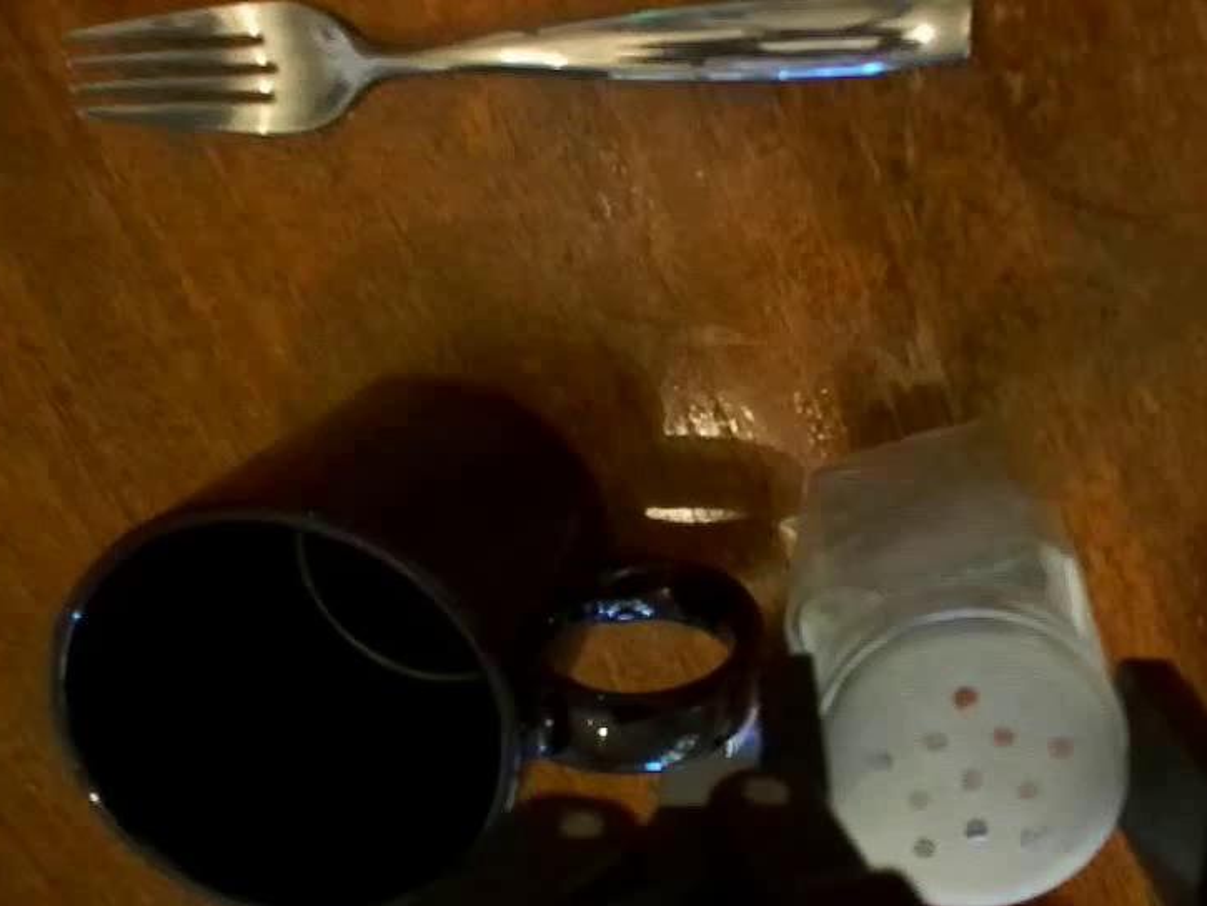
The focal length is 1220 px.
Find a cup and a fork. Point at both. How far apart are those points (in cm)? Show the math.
Cup: pixel (317, 693), depth ≈ 28.0 cm
Fork: pixel (235, 69), depth ≈ 25.2 cm
Difference in the image plane ≈ 13.1 cm
Depth difference = 28.0 − 25.2 = 2.8 cm
Straight-line distance = √(difference in the image plane² + depth difference²) = √(13.1² + 2.8²) = 13.4 cm
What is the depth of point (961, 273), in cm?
26.2
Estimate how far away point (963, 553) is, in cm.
17.9
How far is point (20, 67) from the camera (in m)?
0.260
